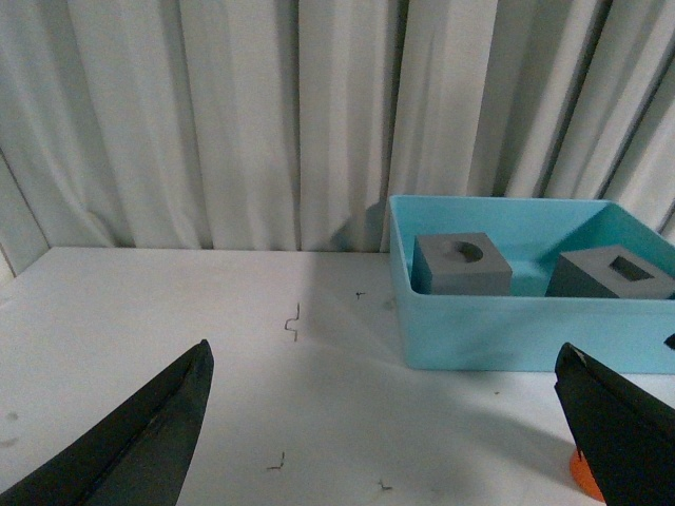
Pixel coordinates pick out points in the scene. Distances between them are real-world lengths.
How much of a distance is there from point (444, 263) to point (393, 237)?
8.8cm

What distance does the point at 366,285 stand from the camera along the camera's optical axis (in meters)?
0.57

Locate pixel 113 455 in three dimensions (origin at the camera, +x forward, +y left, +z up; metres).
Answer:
(0.064, 0.034, -0.030)

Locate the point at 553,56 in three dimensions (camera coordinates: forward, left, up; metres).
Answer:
(0.489, -0.253, 0.238)

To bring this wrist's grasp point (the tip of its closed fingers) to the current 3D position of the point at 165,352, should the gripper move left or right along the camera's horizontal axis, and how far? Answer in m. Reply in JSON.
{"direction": "left", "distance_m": 0.200}

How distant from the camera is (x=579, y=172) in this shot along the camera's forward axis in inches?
22.27

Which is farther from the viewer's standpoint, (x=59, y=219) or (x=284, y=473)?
(x=59, y=219)

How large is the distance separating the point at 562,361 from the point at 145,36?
53.5 cm

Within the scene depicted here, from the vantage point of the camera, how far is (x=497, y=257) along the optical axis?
1.524ft

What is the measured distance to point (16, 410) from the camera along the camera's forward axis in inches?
15.65

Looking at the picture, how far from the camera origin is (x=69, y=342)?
0.48 m

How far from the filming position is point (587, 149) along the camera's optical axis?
1.795ft

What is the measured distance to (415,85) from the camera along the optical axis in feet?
1.61

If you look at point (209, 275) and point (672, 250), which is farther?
point (209, 275)

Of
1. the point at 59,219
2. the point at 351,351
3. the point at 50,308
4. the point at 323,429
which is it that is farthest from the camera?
the point at 59,219

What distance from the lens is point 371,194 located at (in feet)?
1.92

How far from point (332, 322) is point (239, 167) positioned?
24.1 cm

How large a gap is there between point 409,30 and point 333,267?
316mm

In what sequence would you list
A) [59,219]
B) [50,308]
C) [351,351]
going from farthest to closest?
[59,219] → [50,308] → [351,351]

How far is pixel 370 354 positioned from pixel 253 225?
0.889 ft

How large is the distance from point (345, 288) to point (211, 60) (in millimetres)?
321

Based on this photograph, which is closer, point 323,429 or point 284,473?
point 284,473

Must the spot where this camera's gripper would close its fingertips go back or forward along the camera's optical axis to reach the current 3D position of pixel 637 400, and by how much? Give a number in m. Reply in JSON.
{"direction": "back", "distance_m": 0.024}

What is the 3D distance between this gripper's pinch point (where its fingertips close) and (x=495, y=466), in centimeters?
32.2

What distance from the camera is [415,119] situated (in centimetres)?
51.4

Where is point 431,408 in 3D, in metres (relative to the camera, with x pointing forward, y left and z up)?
(0.404, -0.091, -0.144)

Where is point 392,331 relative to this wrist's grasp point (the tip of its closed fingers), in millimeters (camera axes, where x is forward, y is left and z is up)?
(395, -57, -64)
